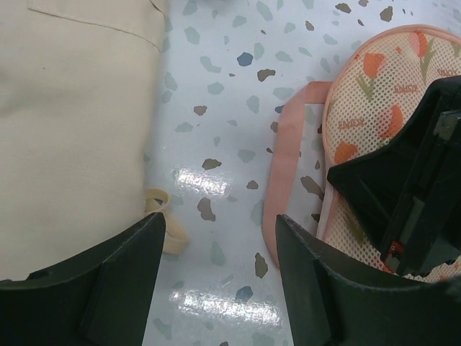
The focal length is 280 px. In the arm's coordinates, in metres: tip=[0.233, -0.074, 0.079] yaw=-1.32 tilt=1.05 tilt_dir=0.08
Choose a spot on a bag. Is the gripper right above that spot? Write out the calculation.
Bag: at (379, 86)
Going straight down, the gripper lands at: (196, 222)
Gap right in the image ≈ 0.141 m
Gap up in the image ≈ 0.111 m
Image right, in the arm's axes = (cos(yaw), sin(yaw)) = (cos(-1.32), sin(-1.32)) = (0.248, -0.969)
Image up, in the arm's axes = (-sin(yaw), cos(yaw)) = (0.969, 0.248)
Move = gap right * image right + gap up * image up = 0.141 * (0.248, -0.969) + 0.111 * (0.969, 0.248) = (0.143, -0.109) m
Target = tip + move = (0.233, -0.074) + (0.143, -0.109) = (0.376, -0.183) m
Length of the move = sqrt(0.143^2 + (-0.109)^2) = 0.180 m
Lined up (within 0.02 m)? 0.180 >= 0.02, so no
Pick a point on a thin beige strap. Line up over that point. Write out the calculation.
Thin beige strap: at (176, 237)
Going straight down, the gripper lands at: (196, 222)
Gap right in the image ≈ -0.015 m
Gap up in the image ≈ -0.011 m
Image right, in the arm's axes = (cos(yaw), sin(yaw)) = (cos(-1.32), sin(-1.32)) = (0.248, -0.969)
Image up, in the arm's axes = (-sin(yaw), cos(yaw)) = (0.969, 0.248)
Move = gap right * image right + gap up * image up = -0.015 * (0.248, -0.969) + (-0.011) * (0.969, 0.248) = (-0.014, 0.012) m
Target = tip + move = (0.233, -0.074) + (-0.014, 0.012) = (0.219, -0.062) m
Length of the move = sqrt((-0.014)^2 + 0.012^2) = 0.018 m
Lined up before the move (within 0.02 m)? 0.018 < 0.02, so yes
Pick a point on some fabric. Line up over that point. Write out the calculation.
Fabric: at (79, 60)
Going straight down, the gripper lands at: (196, 222)
Gap right in the image ≈ -0.080 m
Gap up in the image ≈ 0.091 m
Image right, in the arm's axes = (cos(yaw), sin(yaw)) = (cos(-1.32), sin(-1.32)) = (0.248, -0.969)
Image up, in the arm's axes = (-sin(yaw), cos(yaw)) = (0.969, 0.248)
Move = gap right * image right + gap up * image up = -0.080 * (0.248, -0.969) + 0.091 * (0.969, 0.248) = (0.068, 0.100) m
Target = tip + move = (0.233, -0.074) + (0.068, 0.100) = (0.301, 0.026) m
Length of the move = sqrt(0.068^2 + 0.100^2) = 0.121 m
Lined up before the move (within 0.02 m)? 0.121 >= 0.02, so no
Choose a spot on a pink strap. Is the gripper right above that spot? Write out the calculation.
Pink strap: at (284, 166)
Going straight down, the gripper lands at: (196, 222)
Gap right in the image ≈ 0.065 m
Gap up in the image ≈ 0.044 m
Image right, in the arm's axes = (cos(yaw), sin(yaw)) = (cos(-1.32), sin(-1.32)) = (0.248, -0.969)
Image up, in the arm's axes = (-sin(yaw), cos(yaw)) = (0.969, 0.248)
Move = gap right * image right + gap up * image up = 0.065 * (0.248, -0.969) + 0.044 * (0.969, 0.248) = (0.059, -0.052) m
Target = tip + move = (0.233, -0.074) + (0.059, -0.052) = (0.292, -0.126) m
Length of the move = sqrt(0.059^2 + (-0.052)^2) = 0.079 m
Lined up (within 0.02 m)? 0.079 >= 0.02, so no
